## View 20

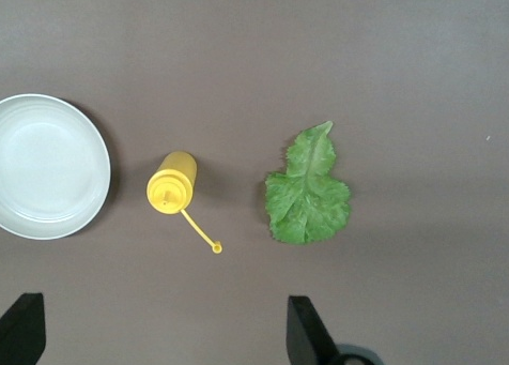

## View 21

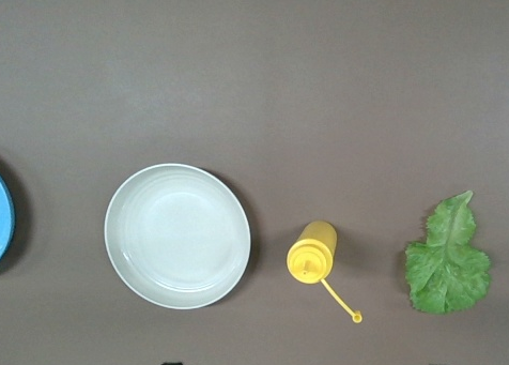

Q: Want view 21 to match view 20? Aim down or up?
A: down
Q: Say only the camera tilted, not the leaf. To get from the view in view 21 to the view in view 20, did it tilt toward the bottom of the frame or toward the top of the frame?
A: toward the bottom of the frame
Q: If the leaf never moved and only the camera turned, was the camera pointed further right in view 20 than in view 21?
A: yes
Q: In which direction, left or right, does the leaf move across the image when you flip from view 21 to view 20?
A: left
